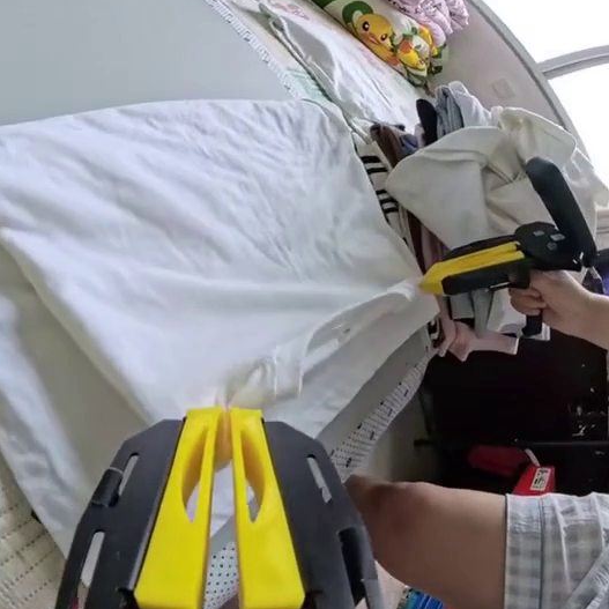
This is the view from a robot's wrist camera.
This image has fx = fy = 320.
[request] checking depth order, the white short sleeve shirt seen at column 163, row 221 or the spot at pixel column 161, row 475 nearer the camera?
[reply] the spot at pixel column 161, row 475
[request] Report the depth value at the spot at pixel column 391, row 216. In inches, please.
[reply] 20.1 in
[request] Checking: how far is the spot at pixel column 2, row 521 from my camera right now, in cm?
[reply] 9.6 cm
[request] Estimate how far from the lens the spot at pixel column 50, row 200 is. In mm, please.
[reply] 162 mm
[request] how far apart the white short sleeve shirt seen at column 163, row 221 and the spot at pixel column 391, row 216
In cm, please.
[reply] 38.0 cm
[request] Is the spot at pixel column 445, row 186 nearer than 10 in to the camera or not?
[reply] no
